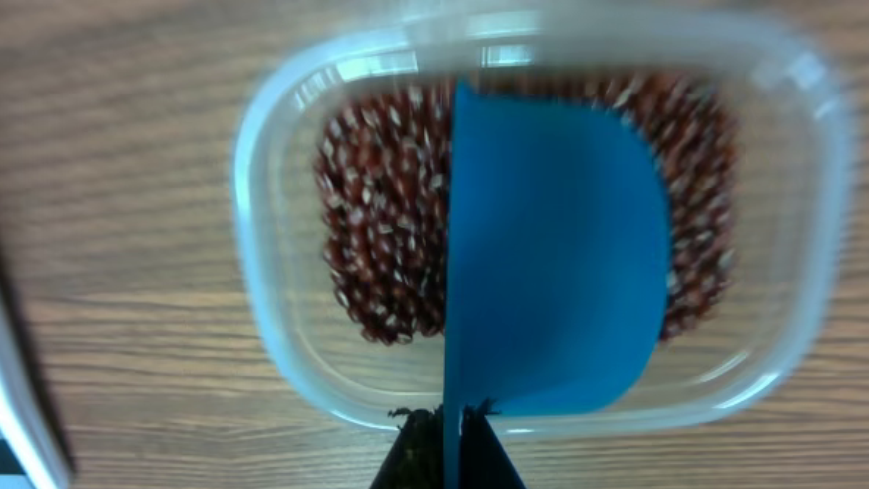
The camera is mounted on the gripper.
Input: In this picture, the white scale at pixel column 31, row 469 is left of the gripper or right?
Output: It's left for the white scale at pixel column 31, row 469.
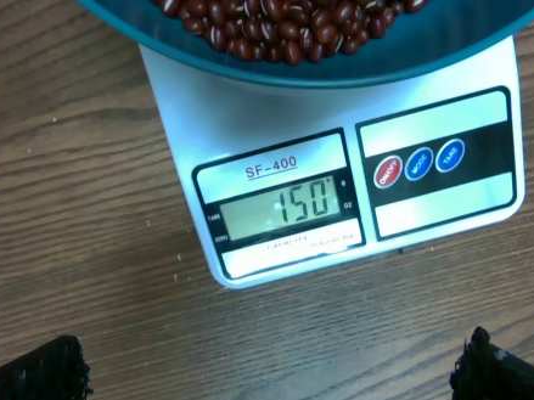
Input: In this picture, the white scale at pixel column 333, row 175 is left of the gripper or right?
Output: It's right for the white scale at pixel column 333, row 175.
